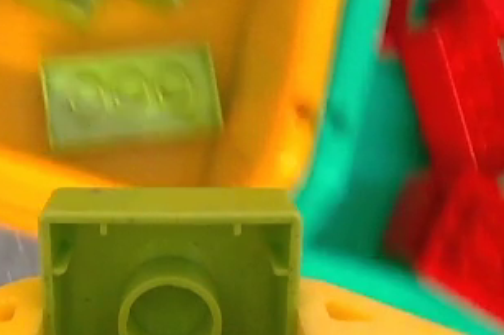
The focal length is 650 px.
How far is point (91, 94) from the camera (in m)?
0.236
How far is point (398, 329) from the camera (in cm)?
7.6
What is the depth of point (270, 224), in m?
0.079
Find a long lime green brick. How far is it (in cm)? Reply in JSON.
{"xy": [171, 284], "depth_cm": 7.7}
